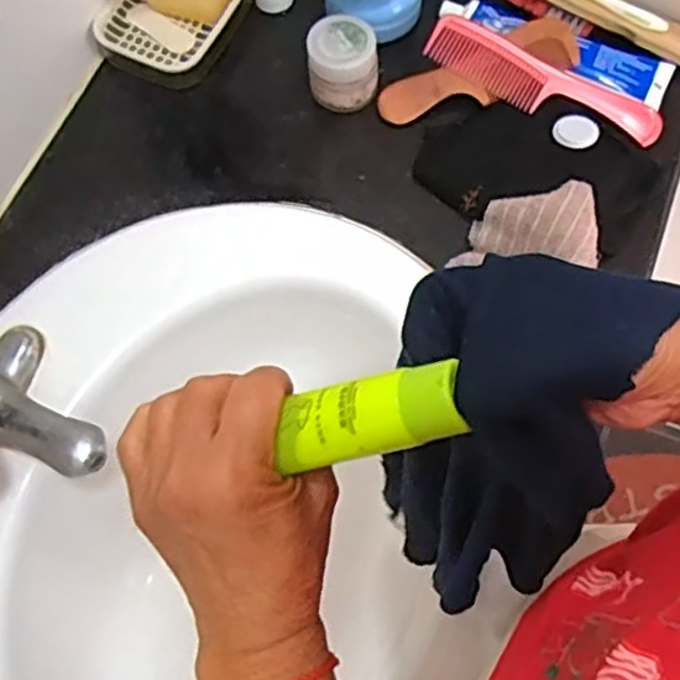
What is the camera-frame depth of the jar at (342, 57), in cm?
63.4
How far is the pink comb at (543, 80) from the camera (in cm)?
63.6
